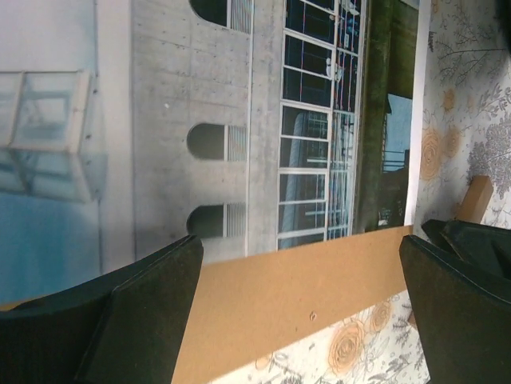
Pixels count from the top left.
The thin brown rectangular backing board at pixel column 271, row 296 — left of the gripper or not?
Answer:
yep
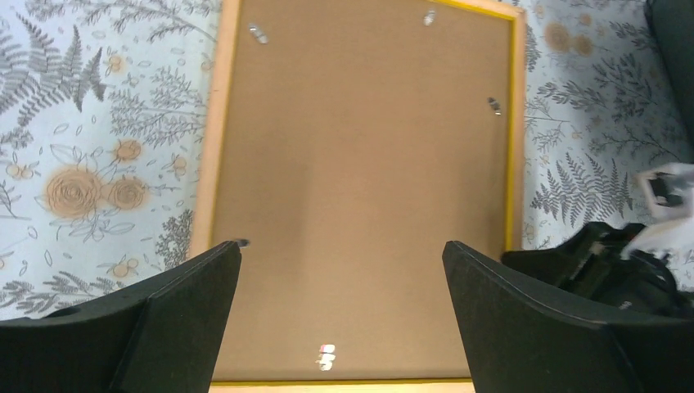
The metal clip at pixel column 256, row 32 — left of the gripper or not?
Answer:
yep
